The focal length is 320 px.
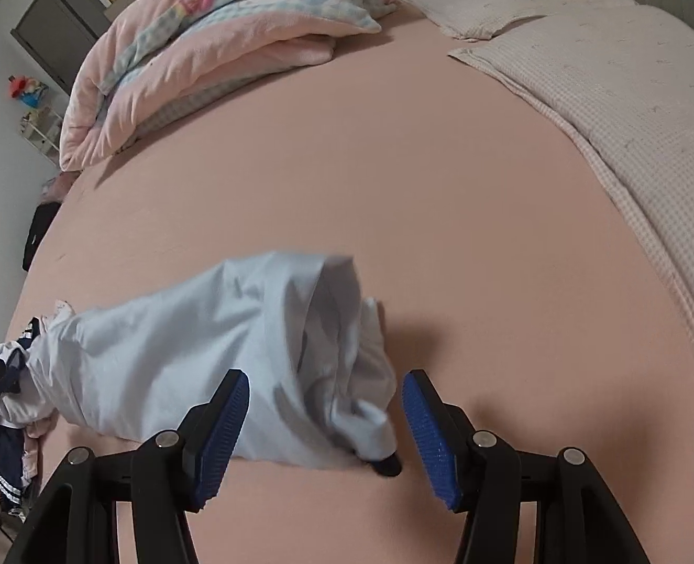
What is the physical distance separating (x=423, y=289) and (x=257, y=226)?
189 mm

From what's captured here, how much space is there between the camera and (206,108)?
63.2 centimetres

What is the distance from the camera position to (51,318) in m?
0.400

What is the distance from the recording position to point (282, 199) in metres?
0.334

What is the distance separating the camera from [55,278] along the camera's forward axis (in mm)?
582

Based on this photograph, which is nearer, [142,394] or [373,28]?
[142,394]

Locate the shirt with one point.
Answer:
(202, 362)

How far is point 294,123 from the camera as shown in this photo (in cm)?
41.3

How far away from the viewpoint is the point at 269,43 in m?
0.470

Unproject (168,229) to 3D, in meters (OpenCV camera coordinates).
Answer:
(-0.250, -0.076, 0.406)

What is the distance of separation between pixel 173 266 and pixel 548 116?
1.497 ft

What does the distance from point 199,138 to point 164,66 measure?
0.195 m

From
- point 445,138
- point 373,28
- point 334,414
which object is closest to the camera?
point 334,414

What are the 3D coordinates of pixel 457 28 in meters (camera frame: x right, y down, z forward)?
(0.188, -0.414, 0.390)

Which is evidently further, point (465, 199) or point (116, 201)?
point (116, 201)

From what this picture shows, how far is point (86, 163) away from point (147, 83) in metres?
0.363

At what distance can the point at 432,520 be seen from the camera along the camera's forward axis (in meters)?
0.144

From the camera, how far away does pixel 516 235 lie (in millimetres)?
216
